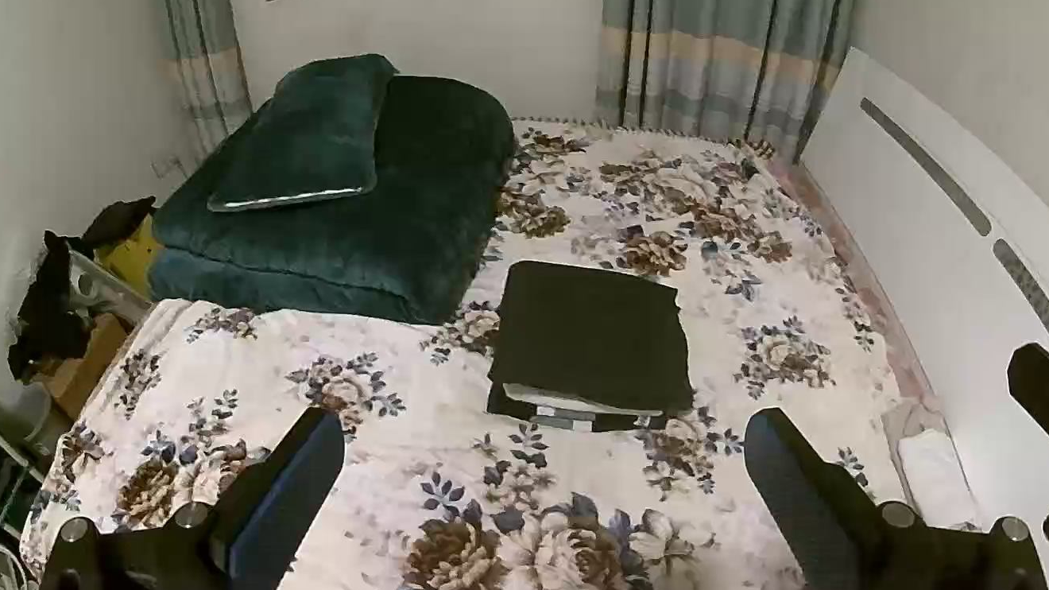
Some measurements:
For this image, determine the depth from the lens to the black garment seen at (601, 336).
74.8 centimetres
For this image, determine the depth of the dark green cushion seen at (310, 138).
96.1 centimetres
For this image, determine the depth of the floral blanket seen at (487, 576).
54.7 centimetres
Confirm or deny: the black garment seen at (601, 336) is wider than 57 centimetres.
no
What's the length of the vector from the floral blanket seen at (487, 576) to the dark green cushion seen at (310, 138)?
92.7 centimetres
